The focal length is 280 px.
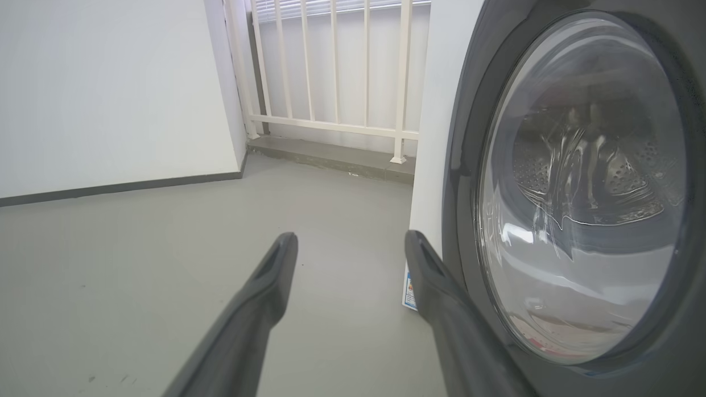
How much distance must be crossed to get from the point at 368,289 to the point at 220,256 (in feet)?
1.740

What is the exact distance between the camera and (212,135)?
58.35 inches

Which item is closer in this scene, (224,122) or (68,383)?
(68,383)

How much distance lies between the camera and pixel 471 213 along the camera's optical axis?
499 mm

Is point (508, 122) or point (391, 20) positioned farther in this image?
point (391, 20)

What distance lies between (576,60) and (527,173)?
0.187m

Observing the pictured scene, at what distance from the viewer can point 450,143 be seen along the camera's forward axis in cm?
47.6

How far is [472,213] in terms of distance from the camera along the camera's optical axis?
499 millimetres

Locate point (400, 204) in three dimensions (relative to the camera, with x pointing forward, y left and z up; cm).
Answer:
(126.9, -21.5, -2.6)

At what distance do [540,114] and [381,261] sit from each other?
2.074 ft

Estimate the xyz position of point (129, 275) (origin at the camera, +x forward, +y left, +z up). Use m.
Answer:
(0.893, 0.736, -0.255)

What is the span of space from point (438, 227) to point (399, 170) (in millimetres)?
842

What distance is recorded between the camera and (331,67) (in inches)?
54.88

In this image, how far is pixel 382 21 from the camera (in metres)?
1.188

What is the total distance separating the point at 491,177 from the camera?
0.493 m

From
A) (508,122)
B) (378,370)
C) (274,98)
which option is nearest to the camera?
(508,122)

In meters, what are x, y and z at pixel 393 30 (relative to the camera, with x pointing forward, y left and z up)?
(1.184, -0.174, 0.729)

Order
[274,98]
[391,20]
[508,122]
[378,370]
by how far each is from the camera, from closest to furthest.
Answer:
[508,122] < [378,370] < [391,20] < [274,98]

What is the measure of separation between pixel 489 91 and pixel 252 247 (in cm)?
89.5

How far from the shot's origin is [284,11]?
54.37 inches

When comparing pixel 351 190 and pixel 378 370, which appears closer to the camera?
pixel 378 370

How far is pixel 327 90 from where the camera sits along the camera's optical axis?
1.466 m

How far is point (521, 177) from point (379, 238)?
61.6 cm
